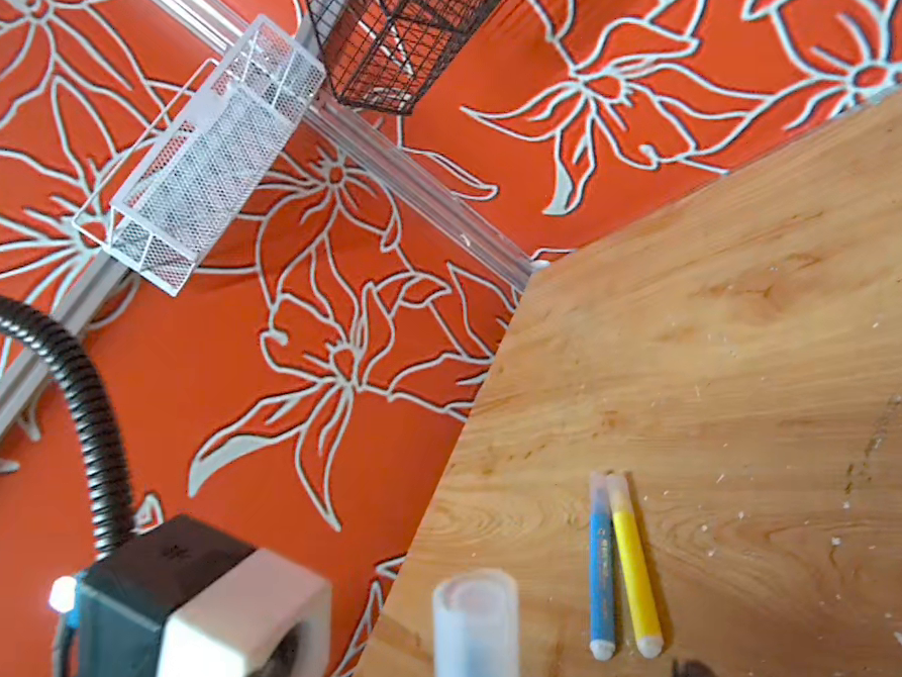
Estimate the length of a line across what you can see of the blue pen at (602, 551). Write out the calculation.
Physical size ≈ 13.0 cm
Edges: (601, 473), (604, 660)
Apparent size = sqrt((604 - 601)^2 + (660 - 473)^2) = 187 px
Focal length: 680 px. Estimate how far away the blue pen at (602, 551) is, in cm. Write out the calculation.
Distance = focal length * physical size / apparent size = 680 * 13.0 / 187 = 47.3 cm
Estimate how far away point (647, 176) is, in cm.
73.2
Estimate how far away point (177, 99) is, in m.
0.798
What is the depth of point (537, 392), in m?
0.717
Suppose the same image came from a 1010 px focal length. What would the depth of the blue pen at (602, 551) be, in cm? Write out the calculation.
Distance = focal length * physical size / apparent size = 1010 * 13.0 / 187 = 70.2 cm
